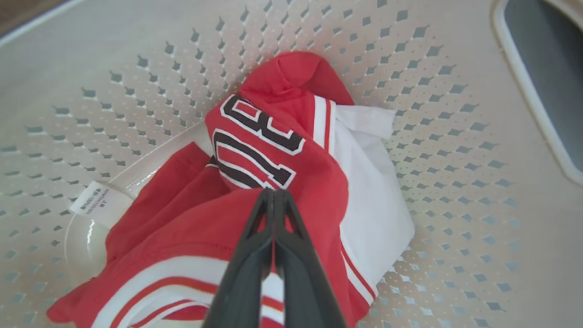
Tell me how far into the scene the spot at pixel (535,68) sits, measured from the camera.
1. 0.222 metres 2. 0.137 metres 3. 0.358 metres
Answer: 2
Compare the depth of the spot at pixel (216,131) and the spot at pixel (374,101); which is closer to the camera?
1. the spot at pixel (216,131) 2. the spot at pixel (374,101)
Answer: 1
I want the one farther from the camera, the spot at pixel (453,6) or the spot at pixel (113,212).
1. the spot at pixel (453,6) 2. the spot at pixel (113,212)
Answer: 2
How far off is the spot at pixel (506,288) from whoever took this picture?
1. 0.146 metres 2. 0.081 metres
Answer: 1
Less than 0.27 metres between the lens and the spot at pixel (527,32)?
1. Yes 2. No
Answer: 1
